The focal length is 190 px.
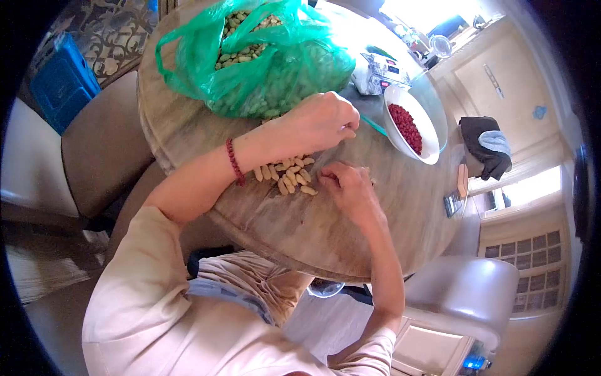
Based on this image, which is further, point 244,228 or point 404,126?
point 404,126

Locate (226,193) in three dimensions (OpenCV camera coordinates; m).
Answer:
(-0.103, 0.002, 0.281)

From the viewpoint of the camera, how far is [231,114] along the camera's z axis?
0.261m

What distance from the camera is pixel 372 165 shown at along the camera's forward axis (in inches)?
15.60

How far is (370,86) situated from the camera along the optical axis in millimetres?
387

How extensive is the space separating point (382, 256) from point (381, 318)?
0.147m

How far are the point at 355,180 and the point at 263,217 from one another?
0.148 meters

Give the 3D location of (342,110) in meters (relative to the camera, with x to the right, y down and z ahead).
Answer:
(0.055, -0.095, 0.203)

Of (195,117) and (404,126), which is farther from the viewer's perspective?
(404,126)

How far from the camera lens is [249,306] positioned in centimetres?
33.1

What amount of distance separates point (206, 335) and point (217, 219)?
18.6 centimetres

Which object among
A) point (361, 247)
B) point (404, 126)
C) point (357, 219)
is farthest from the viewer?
point (404, 126)

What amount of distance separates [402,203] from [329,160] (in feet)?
0.711

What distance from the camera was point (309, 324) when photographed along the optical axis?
0.984 meters

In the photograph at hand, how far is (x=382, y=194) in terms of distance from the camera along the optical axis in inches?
15.21

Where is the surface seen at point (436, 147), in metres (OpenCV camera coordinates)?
(0.356, -0.115, 0.377)

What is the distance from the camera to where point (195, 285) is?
0.325 m

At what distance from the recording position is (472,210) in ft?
6.078

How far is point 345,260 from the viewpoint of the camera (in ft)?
1.062

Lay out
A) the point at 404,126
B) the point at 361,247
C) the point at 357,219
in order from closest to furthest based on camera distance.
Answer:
the point at 357,219 < the point at 361,247 < the point at 404,126

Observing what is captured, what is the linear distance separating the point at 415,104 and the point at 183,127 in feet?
1.757

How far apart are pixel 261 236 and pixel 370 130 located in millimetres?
344
